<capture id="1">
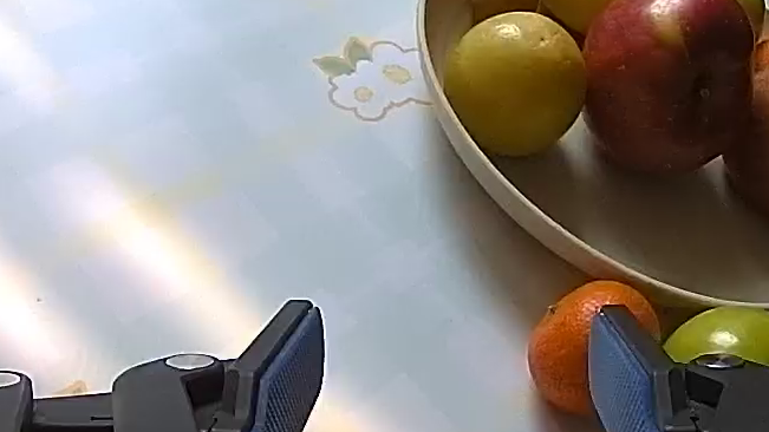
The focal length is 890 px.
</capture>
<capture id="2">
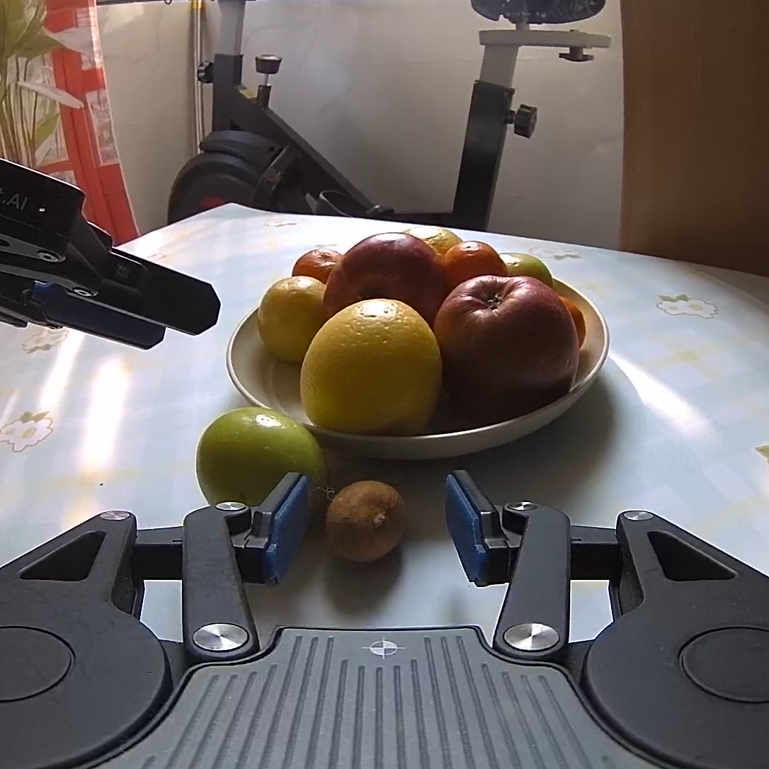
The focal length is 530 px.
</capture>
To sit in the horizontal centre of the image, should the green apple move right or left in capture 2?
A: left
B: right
B
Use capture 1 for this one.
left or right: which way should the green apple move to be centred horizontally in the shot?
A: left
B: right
A
